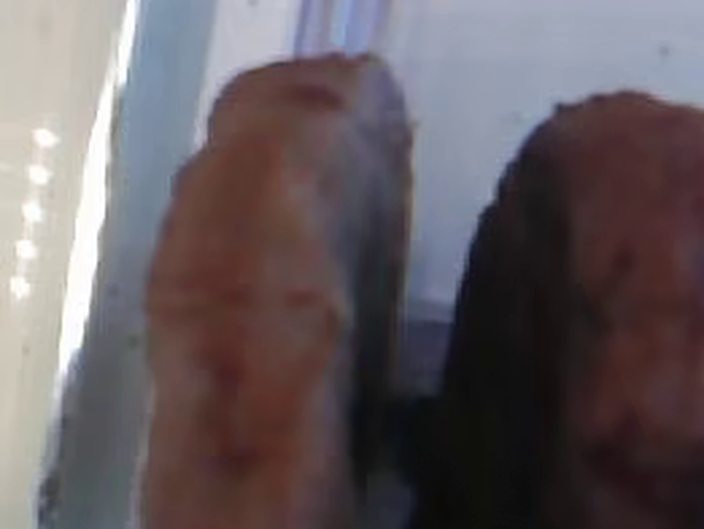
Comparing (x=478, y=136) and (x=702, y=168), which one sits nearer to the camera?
(x=702, y=168)

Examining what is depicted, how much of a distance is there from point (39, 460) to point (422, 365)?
54mm

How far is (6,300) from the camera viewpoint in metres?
0.175

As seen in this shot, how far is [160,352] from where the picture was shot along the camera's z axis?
0.312 feet

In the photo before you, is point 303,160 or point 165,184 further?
point 165,184

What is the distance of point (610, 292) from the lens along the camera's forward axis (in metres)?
0.098

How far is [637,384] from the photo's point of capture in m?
0.091

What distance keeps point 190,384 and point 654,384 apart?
0.105 feet

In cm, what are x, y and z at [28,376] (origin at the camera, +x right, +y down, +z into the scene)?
(-4.4, 1.5, 17.6)

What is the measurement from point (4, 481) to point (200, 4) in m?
0.070

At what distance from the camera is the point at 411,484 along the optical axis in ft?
0.566

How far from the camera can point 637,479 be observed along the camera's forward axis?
0.088 metres

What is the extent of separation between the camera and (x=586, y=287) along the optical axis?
0.332 ft

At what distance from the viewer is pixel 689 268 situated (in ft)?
0.321

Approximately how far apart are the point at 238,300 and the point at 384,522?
0.296 feet

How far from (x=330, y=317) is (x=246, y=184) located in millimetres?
12

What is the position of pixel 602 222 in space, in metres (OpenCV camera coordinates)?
(0.019, -0.003, 0.105)

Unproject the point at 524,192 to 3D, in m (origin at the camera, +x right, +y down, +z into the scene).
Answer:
(0.017, -0.007, 0.131)

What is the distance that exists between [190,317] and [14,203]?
0.088 m

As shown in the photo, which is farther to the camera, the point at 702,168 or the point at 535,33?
the point at 535,33

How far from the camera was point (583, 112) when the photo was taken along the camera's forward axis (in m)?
0.125
